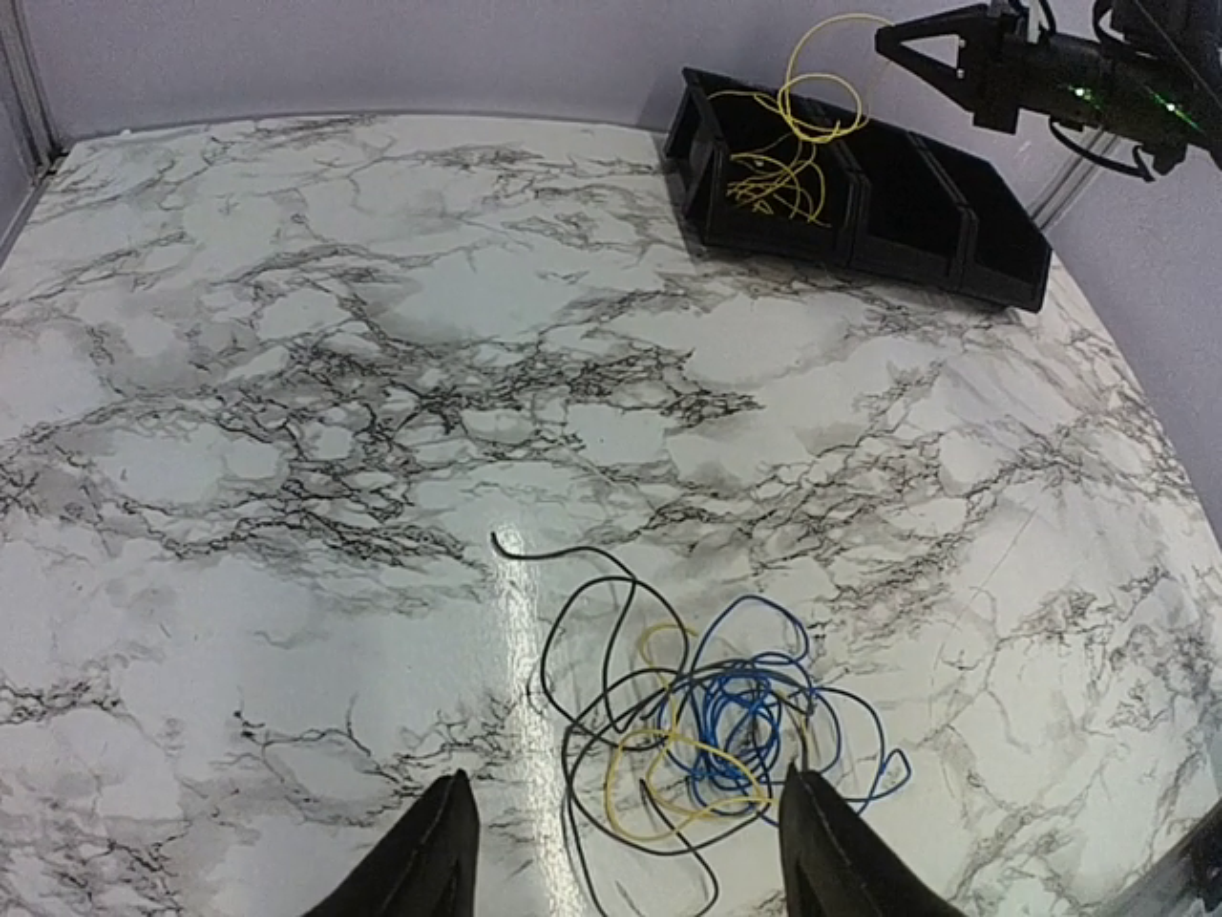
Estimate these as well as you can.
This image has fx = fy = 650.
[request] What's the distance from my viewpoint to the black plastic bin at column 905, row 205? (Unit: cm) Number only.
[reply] 52.8
